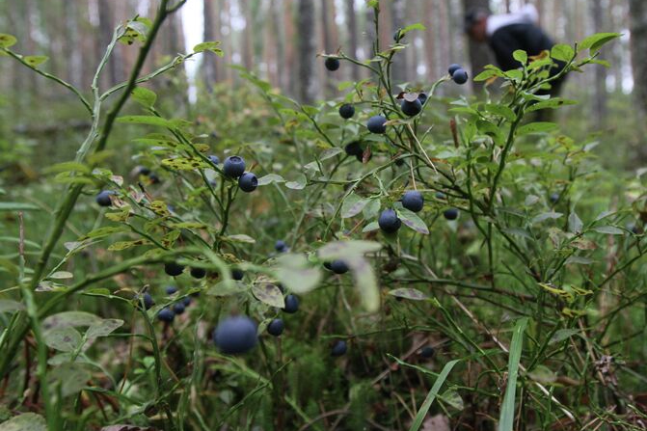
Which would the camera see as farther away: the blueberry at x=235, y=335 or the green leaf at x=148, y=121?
green leaf
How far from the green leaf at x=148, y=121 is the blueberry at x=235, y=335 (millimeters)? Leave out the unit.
75
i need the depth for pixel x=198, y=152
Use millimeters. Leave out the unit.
173
